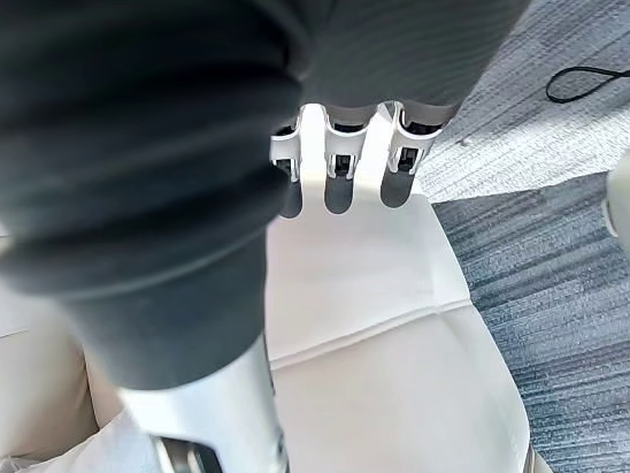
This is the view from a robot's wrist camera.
the spot at [574, 387] z-depth - 47.2 centimetres
depth of the spot at [508, 241] - 51.6 centimetres
sensor-to-spot at [292, 62] distance - 6.1 centimetres
distance camera to the spot at [243, 273] - 6.4 centimetres
sensor-to-spot at [556, 361] distance - 48.3 centimetres
depth at the spot at [591, 397] - 46.0 centimetres
depth to the spot at [512, 265] - 51.5 centimetres
